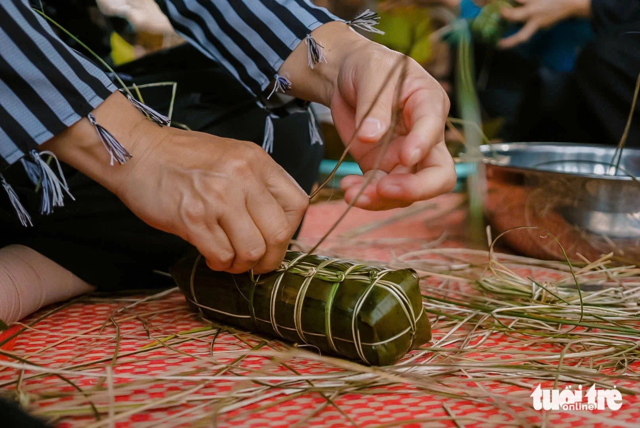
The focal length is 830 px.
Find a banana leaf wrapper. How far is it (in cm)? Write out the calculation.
Pixel: (317, 305)
Opposite edges: (174, 280), (428, 322)
Apparent span = √((428 - 174)² + (322 - 280)²) = 257 px
True span ≈ 16.0 cm
Distance from the camera = focal length · true span / apparent span = 830 · 16.0 / 257 = 51.7 cm
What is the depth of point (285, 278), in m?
0.535
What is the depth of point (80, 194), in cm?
64.8
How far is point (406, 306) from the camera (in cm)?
50.2
